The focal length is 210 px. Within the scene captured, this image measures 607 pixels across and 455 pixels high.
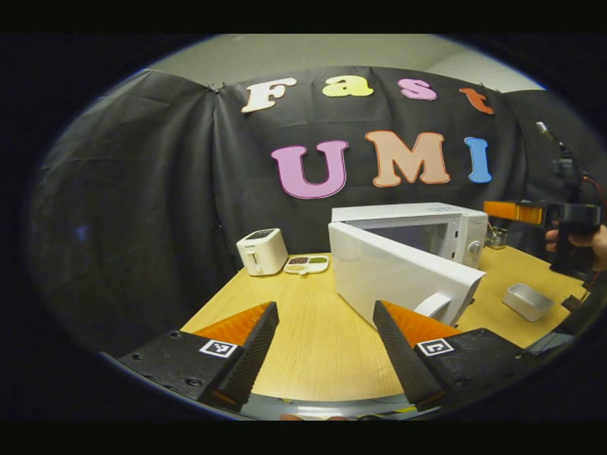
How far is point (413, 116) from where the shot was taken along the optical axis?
63.0 cm

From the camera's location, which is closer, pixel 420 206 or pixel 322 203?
pixel 420 206

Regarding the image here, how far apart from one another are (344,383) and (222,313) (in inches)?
13.84

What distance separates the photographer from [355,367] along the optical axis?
0.242 metres

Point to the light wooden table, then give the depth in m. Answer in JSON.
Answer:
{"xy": [306, 329], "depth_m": 0.367}

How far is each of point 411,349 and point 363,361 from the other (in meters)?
0.270

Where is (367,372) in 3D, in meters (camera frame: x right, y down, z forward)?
(0.091, 0.258, 0.225)

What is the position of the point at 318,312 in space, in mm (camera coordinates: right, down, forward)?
(32, 222, 427)

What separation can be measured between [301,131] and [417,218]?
58.1 cm

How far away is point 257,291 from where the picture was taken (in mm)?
559

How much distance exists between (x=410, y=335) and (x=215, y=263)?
0.886 metres

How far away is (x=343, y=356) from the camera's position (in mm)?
275

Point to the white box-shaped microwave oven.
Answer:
[427,224]

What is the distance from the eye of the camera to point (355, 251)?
34.0cm

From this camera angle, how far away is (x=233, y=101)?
71.6cm

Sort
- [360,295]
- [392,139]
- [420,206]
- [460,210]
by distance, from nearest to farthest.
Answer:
1. [360,295]
2. [460,210]
3. [420,206]
4. [392,139]

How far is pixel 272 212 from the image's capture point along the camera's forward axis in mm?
838

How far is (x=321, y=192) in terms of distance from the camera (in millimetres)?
786

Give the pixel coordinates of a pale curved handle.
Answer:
[433,304]

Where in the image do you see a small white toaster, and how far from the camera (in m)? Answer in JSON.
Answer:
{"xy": [262, 250], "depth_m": 0.627}

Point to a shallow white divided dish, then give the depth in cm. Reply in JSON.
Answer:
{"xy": [306, 264], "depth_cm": 72.5}

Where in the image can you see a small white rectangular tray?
(527, 301)

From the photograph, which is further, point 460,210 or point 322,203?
point 322,203
